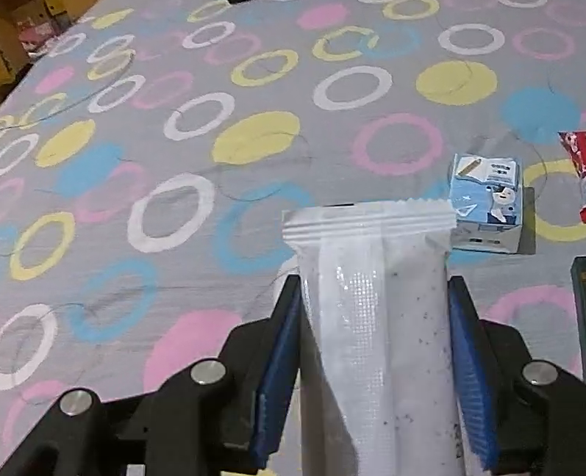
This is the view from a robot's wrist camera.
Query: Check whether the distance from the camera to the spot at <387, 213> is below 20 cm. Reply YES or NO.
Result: YES
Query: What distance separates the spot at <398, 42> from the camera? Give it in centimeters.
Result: I'd say 62.4 cm.
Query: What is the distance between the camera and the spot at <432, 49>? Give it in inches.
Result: It's 23.2 in away.
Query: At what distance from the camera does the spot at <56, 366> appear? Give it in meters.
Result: 0.392 m from the camera.
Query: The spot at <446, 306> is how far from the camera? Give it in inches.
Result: Roughly 4.3 in from the viewpoint.
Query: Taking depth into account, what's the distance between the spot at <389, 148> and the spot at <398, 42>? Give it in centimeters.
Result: Around 25.2 cm.
